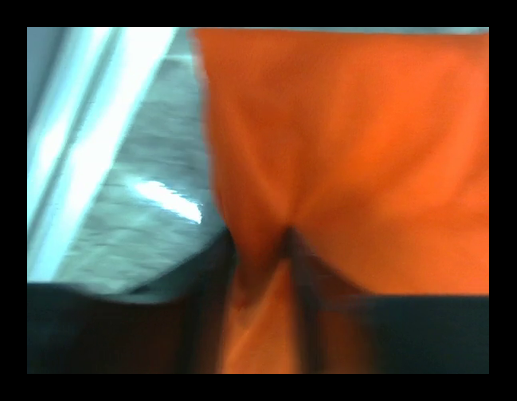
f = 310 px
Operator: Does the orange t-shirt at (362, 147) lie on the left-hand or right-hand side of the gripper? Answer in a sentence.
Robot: The orange t-shirt at (362, 147) lies to the gripper's right.
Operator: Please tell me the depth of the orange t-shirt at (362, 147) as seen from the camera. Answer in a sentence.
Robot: The orange t-shirt at (362, 147) sits 13.3 cm from the camera.
